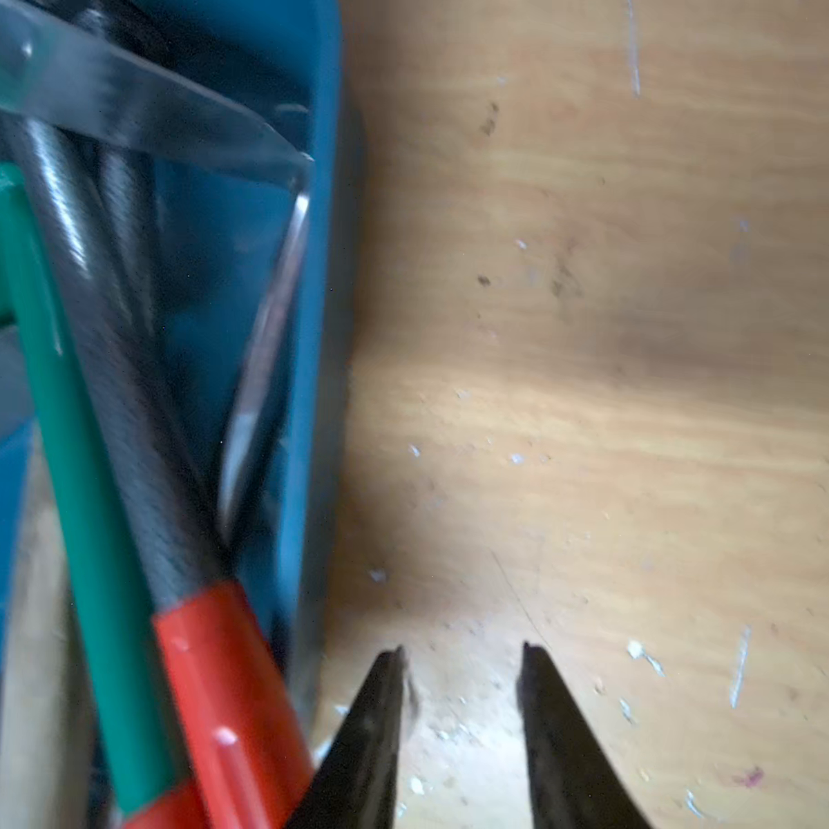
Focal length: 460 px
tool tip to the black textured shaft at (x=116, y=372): 12.2 centimetres.
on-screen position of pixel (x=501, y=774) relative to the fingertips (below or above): Below.
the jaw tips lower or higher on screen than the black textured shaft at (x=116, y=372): Lower.
